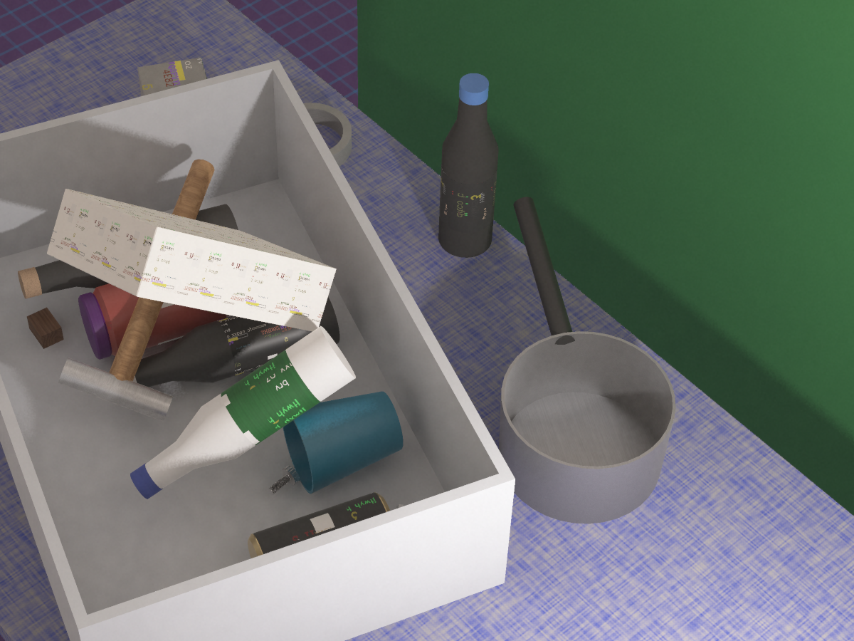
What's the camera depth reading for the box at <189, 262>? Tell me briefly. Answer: Estimated at 167 centimetres.
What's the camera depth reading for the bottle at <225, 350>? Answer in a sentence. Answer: I'd say 186 centimetres.
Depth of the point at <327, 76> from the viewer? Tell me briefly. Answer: Estimated at 353 centimetres.
